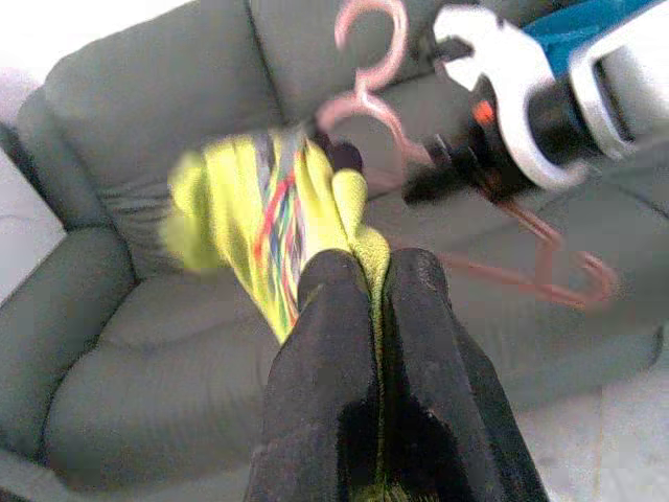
In this photo, does pixel (127, 420) lie less than 300 millimeters from the point the shot was taken from? Yes or no?
No
How far is pixel (86, 99) from where the picture was taken? Reply in plain English.
Estimated at 906 millimeters.
Pixel (629, 486) or pixel (577, 408), which one's closer? Reply in plain English.
That would be pixel (629, 486).
